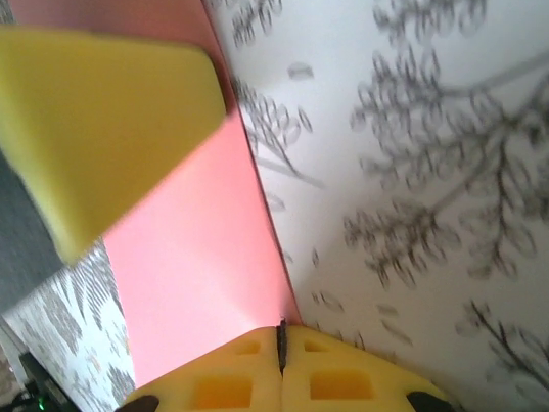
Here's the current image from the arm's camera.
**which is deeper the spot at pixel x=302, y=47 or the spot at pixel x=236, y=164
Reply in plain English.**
The spot at pixel x=236, y=164, by depth.

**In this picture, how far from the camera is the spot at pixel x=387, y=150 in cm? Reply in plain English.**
It's roughly 6.0 cm from the lens.

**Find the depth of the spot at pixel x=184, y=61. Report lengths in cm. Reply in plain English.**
The depth is 7.0 cm.

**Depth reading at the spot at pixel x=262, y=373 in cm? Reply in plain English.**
Roughly 7.0 cm from the viewpoint.

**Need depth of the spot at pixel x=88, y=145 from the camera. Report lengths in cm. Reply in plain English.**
5.8 cm or so.

